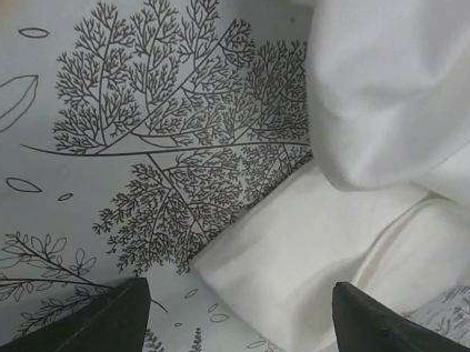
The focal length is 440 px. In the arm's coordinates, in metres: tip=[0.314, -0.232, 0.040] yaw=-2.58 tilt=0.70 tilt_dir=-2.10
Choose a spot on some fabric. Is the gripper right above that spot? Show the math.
Fabric: pixel (457, 82)
Where the gripper would land: (207, 262)
Offset right in the image ≈ 0.064 m
Offset up in the image ≈ 0.065 m
Image right, in the arm's axes = (cos(yaw), sin(yaw)) = (cos(-2.58), sin(-2.58)) = (-0.846, -0.533)
Image up, in the arm's axes = (-sin(yaw), cos(yaw)) = (0.533, -0.846)
Move = offset right × image right + offset up × image up = 0.064 × (-0.846, -0.533) + 0.065 × (0.533, -0.846) = (-0.019, -0.089) m
Goal = tip + move = (0.314, -0.232) + (-0.019, -0.089) = (0.295, -0.321) m
Distance to move = √((-0.019)² + (-0.089)²) = 0.091 m
Lined up (within 0.02 m)? 0.091 ≥ 0.02, so no
